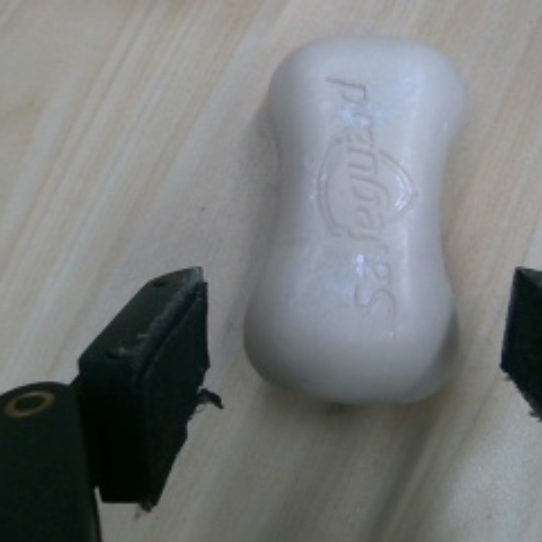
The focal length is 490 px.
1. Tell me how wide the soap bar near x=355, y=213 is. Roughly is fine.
About 0.04 meters, judging by the image.
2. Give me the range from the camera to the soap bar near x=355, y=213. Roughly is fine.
I'd say 0.11 meters.
